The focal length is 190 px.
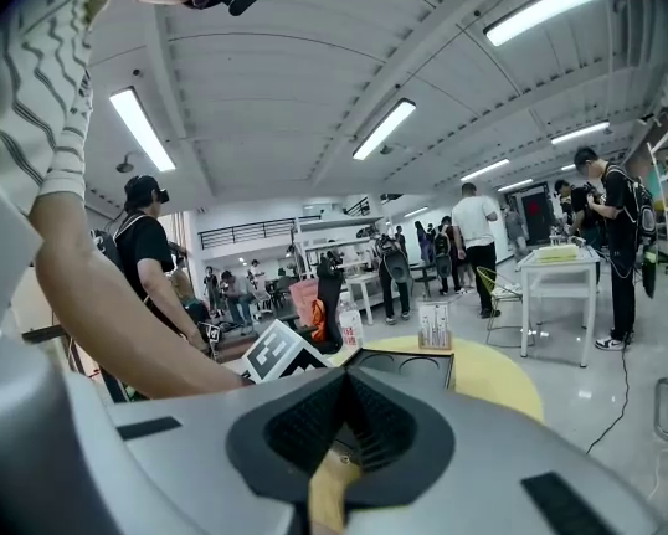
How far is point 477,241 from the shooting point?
1.855 m

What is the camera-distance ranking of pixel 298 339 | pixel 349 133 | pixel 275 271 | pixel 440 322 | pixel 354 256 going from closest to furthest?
pixel 298 339
pixel 440 322
pixel 349 133
pixel 354 256
pixel 275 271

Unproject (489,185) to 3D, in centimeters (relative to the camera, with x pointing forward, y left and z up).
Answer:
(425.2, -453.1, 251.5)

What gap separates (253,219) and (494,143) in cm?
547.6

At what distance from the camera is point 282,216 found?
432.3 centimetres

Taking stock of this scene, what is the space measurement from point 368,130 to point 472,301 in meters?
3.073

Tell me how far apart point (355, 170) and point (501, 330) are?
3620 mm

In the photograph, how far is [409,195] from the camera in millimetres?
4585

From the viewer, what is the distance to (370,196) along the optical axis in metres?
4.129

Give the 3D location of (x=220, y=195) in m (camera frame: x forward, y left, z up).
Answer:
(3.019, 2.025, 1.281)

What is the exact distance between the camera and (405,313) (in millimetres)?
2648

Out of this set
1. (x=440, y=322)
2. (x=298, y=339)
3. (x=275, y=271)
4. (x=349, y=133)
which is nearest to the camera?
(x=298, y=339)

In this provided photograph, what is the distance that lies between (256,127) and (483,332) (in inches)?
141.60

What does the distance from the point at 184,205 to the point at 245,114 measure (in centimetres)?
207.0

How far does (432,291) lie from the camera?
3.631 metres

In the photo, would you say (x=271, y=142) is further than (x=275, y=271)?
No

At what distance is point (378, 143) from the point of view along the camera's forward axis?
2.212 meters

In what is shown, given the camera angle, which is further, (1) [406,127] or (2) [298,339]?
(1) [406,127]

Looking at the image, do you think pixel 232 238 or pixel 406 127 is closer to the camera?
pixel 406 127

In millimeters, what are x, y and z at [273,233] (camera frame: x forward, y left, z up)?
(4413, 1443, 804)

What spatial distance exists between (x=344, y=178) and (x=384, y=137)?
6.000 feet

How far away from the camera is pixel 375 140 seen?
2.144m

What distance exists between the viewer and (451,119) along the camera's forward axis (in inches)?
84.04
